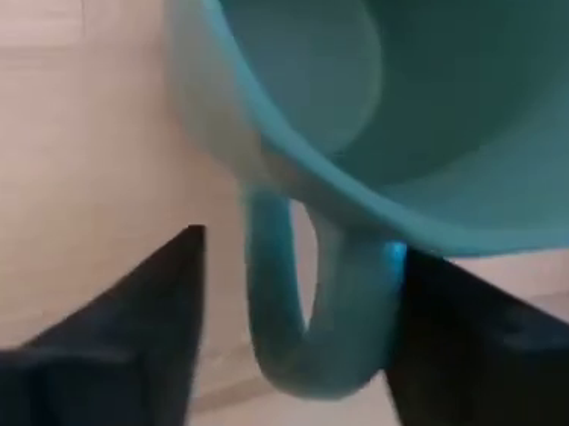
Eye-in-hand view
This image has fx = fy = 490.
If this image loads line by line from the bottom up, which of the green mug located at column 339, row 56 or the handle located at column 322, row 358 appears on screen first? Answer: The handle
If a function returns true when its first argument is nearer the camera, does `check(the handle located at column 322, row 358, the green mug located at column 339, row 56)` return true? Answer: Yes
